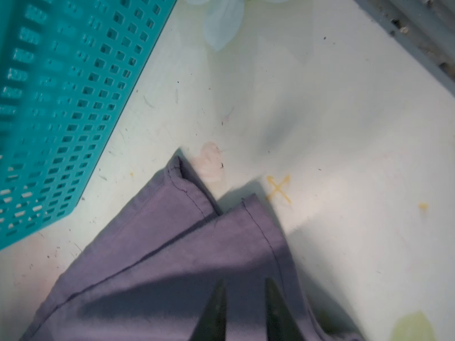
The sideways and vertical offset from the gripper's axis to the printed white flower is 0.8 inches to the left and 5.0 inches up.
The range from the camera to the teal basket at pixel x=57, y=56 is 5.1 inches.
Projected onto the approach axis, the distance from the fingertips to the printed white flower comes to 5.4 inches.
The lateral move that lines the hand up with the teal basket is 4.9 inches to the left.
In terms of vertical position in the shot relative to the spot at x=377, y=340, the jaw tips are further up.
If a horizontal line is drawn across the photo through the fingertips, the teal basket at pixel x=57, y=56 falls above it.
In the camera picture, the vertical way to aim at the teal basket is up.
